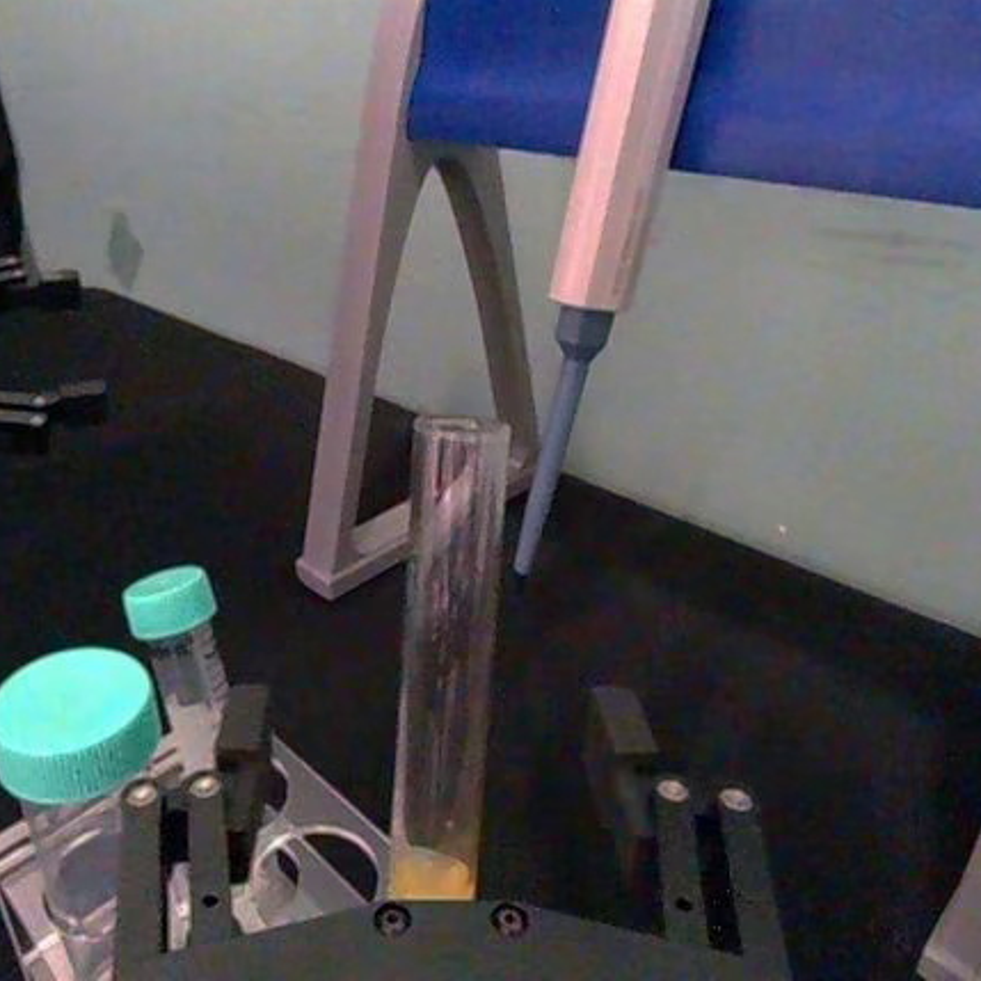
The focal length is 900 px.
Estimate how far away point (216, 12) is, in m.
0.62
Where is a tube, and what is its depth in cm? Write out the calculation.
Position in the image: (447, 593)
Opposite edges: (404, 656), (493, 662)
Span in pixels = sqrt((493 - 404)^2 + (662 - 656)^2) = 89 px
Physical span: about 1.7 cm
Depth = focal length * physical span / span in pixels = 900 * 1.7 / 89 = 17.2 cm
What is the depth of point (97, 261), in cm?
88.4
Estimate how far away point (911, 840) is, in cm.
29.4
